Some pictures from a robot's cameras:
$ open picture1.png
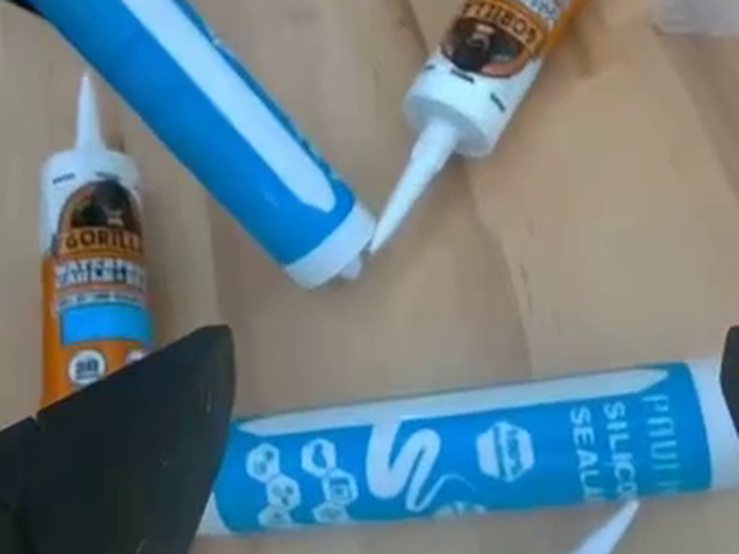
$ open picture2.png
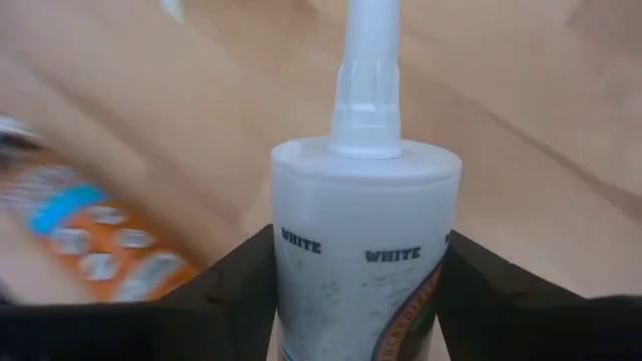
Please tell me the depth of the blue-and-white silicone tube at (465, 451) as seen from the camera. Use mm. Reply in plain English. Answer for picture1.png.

Close to 264mm.

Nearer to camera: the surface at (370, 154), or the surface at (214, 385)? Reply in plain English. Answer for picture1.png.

The surface at (214, 385).

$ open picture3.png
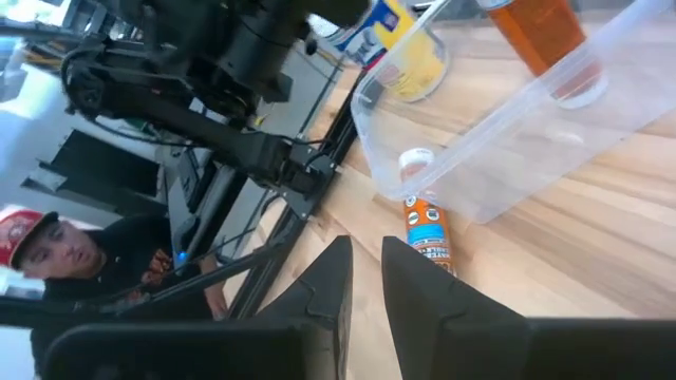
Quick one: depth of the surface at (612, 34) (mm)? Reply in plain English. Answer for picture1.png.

About 355mm from the camera.

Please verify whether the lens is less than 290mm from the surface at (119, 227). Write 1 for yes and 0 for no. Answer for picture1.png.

0

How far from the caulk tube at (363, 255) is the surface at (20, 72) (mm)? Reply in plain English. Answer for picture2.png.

Straight line: 315mm.

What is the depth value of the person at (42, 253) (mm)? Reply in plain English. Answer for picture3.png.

It's 954mm away.

